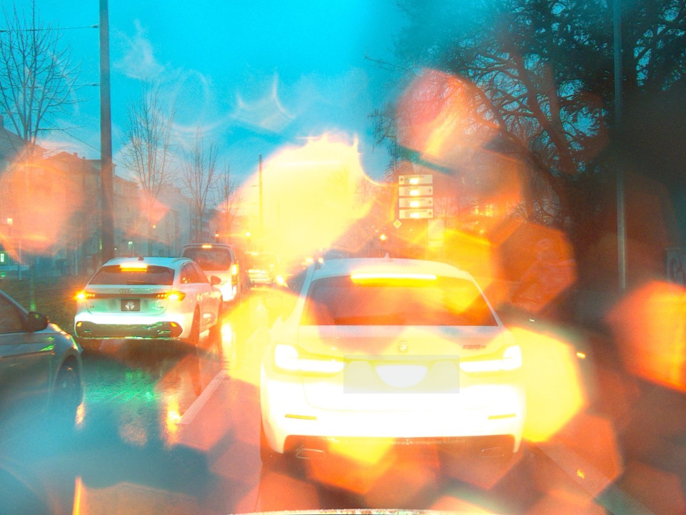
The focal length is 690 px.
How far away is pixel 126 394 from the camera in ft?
33.7

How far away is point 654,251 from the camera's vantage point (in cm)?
1414

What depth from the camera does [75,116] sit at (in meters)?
14.0

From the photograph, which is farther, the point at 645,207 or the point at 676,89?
the point at 645,207

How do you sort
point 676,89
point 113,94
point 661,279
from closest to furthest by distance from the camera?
point 676,89 → point 661,279 → point 113,94

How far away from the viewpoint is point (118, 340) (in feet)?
33.7

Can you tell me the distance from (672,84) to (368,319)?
1062cm

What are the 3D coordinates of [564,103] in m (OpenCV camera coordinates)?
(4.81, -3.20, 15.10)

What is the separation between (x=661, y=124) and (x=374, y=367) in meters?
9.10

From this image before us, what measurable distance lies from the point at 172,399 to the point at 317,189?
26.3 meters

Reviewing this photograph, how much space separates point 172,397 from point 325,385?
6738 millimetres

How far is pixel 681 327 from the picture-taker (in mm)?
9134

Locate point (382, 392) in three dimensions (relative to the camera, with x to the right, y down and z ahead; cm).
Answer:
(24, 78, 420)

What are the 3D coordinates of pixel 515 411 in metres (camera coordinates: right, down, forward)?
(1.03, 0.88, 4.16)

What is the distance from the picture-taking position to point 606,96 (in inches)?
575

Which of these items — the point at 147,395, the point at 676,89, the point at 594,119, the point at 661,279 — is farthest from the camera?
the point at 594,119

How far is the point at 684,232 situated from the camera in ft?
43.2

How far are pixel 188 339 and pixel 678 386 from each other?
6.68 m

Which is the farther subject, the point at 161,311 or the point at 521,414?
the point at 161,311

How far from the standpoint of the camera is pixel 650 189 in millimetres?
13797

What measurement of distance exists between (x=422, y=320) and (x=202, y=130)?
103 ft

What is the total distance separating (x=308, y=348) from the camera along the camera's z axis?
4.22 meters

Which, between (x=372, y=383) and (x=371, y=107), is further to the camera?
(x=371, y=107)
